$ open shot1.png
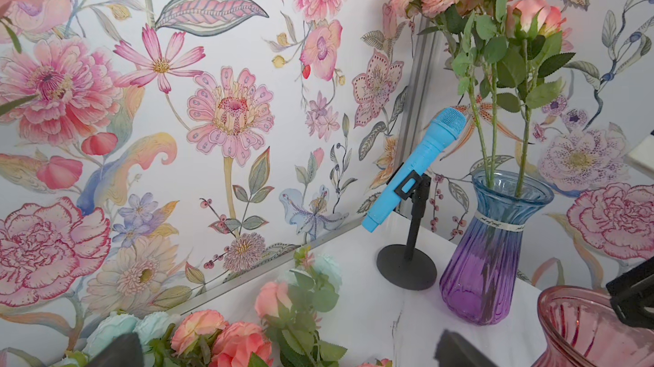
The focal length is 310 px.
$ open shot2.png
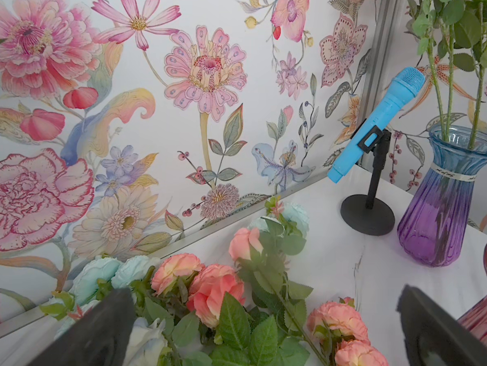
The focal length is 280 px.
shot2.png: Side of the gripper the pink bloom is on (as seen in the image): left
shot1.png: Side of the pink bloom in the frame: left.
